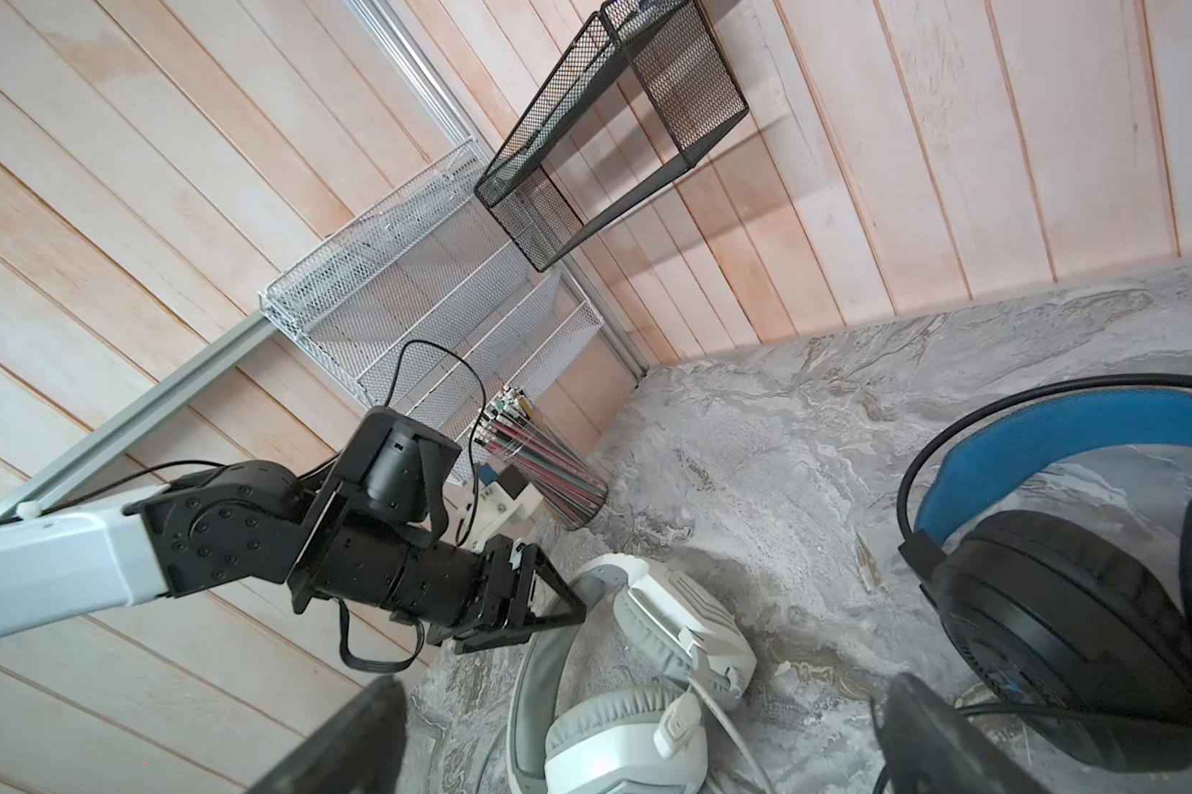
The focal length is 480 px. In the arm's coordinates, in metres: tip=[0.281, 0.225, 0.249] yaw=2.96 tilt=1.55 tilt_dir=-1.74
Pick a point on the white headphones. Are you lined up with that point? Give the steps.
White headphones: pixel (605, 769)
Where the gripper would land if lowered vertically: below the picture
Gap right in the picture ≈ -0.132 m
Gap up in the picture ≈ 0.095 m
Picture right, in the arm's axes = (cos(yaw), sin(yaw)) = (cos(2.96), sin(2.96)) = (-0.984, 0.181)
Picture up, in the arm's axes = (-sin(yaw), cos(yaw)) = (-0.181, -0.984)
Move = gap right × picture right + gap up × picture up = -0.132 × (-0.984, 0.181) + 0.095 × (-0.181, -0.984) = (0.113, -0.117) m
New position = tip + move = (0.281, 0.225) + (0.113, -0.117) = (0.394, 0.108) m
Distance to move = √(0.113² + (-0.117)²) = 0.163 m
Lined up (within 0.02 m)? 0.163 ≥ 0.02, so no
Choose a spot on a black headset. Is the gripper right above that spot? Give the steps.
Black headset: pixel (1062, 621)
Where the gripper would land if lowered vertically: below the picture
Gap right in the picture ≈ 0.095 m
Gap up in the picture ≈ 0.064 m
Picture right, in the arm's axes = (cos(yaw), sin(yaw)) = (cos(2.96), sin(2.96)) = (-0.984, 0.181)
Picture up, in the arm's axes = (-sin(yaw), cos(yaw)) = (-0.181, -0.984)
Move = gap right × picture right + gap up × picture up = 0.095 × (-0.984, 0.181) + 0.064 × (-0.181, -0.984) = (-0.105, -0.046) m
New position = tip + move = (0.281, 0.225) + (-0.105, -0.046) = (0.176, 0.179) m
Distance to move = √((-0.105)² + (-0.046)²) = 0.115 m
Lined up (within 0.02 m)? 0.115 ≥ 0.02, so no
